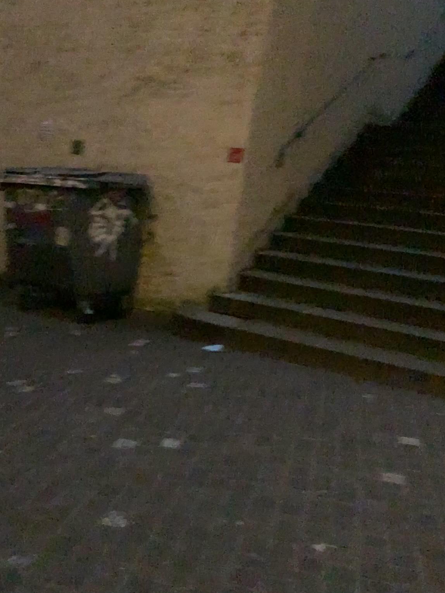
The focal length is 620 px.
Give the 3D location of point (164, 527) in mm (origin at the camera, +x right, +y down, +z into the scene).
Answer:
(-232, 921, 2445)

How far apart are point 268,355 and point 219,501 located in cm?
210

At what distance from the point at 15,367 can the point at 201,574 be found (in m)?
2.35

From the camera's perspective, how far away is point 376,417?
146 inches

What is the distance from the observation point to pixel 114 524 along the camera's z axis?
2441 mm

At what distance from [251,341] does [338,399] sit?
1067 mm

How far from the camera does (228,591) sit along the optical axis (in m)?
2.11

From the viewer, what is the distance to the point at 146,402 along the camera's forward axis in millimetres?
3699

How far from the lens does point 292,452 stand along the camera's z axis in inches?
126

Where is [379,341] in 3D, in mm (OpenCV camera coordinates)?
(1182, 342, 4706)

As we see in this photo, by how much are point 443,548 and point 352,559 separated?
39 cm

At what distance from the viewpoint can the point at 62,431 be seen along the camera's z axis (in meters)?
3.21

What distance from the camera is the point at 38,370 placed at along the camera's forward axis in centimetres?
406

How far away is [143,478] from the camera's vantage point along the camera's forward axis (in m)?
2.82

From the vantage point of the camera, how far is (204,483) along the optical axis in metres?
2.81

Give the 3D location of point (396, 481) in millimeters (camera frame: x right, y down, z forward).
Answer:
(827, 878, 2954)
